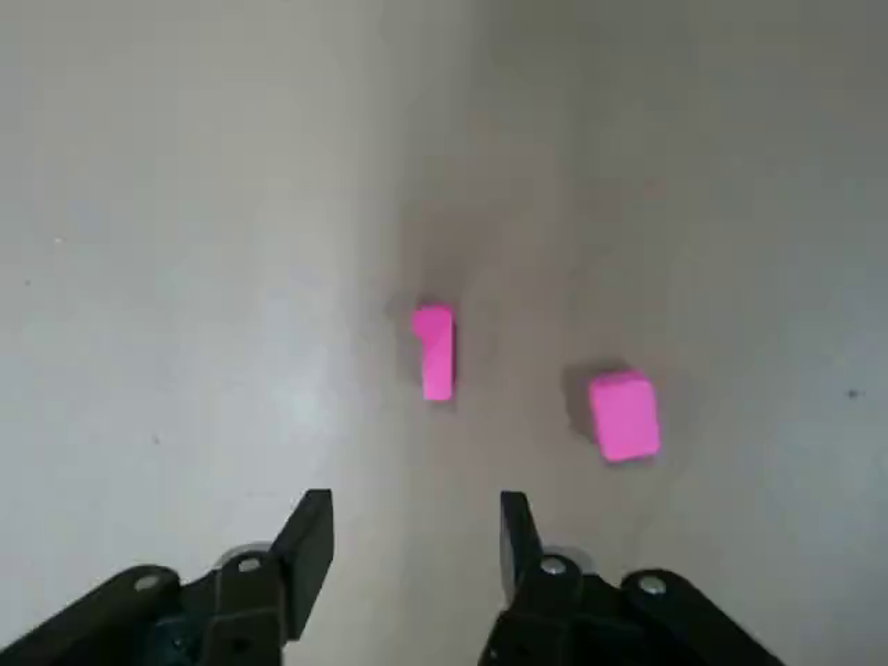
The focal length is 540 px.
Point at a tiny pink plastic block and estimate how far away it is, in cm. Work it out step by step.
Position in the image: (620, 396)
Edge pixels: (617, 372), (633, 458)
Size in the image = √((633 − 617)² + (458 − 372)²) = 87 px
Physical size ≈ 3.5 cm
Depth = focal length × physical size ÷ size in the image = 540 × 3.5 ÷ 87 = 21.7 cm
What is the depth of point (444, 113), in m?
0.203
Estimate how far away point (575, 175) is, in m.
0.206
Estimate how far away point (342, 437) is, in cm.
23.7
